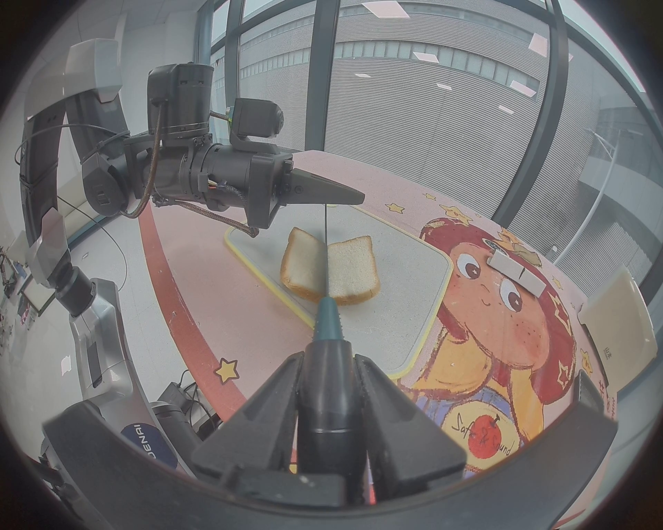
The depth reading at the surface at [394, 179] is 447 mm.
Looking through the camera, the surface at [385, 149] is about 1094 mm away.
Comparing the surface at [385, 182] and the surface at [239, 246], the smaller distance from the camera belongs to the surface at [239, 246].
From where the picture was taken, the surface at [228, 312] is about 143 mm away.
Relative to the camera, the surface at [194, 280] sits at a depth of 161 mm.
